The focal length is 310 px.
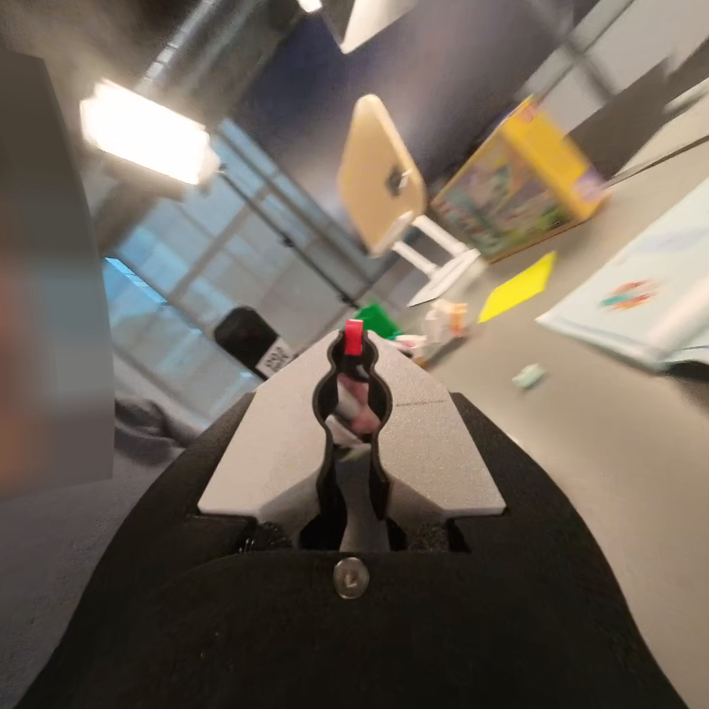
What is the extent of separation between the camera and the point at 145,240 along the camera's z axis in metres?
3.049

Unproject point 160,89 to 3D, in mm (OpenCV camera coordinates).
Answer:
(-1337, -1827, 2214)

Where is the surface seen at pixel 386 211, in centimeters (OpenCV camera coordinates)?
(7.4, -32.0, 71.7)

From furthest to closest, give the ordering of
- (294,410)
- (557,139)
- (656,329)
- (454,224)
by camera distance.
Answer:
(454,224) → (557,139) → (656,329) → (294,410)

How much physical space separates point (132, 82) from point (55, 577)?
3.318 metres

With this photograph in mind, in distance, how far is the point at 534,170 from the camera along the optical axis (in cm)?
34.9

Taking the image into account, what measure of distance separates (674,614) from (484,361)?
220 mm

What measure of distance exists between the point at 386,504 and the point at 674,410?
144 millimetres

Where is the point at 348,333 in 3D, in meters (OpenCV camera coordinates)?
(-0.002, -0.009, 0.142)

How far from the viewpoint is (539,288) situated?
0.324 metres

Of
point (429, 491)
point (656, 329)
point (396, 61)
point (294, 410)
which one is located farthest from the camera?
point (396, 61)

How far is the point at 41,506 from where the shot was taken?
0.755 feet

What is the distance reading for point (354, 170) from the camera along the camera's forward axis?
0.754 meters

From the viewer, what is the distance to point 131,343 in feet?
10.411

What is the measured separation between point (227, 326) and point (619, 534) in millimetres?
285

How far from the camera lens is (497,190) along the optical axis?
0.405 meters

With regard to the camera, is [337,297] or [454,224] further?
[337,297]

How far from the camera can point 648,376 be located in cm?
15.5

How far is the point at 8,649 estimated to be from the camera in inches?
6.72

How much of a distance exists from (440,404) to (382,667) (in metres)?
0.061

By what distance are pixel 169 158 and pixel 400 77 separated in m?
1.165

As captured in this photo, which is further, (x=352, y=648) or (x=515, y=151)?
(x=515, y=151)

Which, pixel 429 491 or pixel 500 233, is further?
pixel 500 233
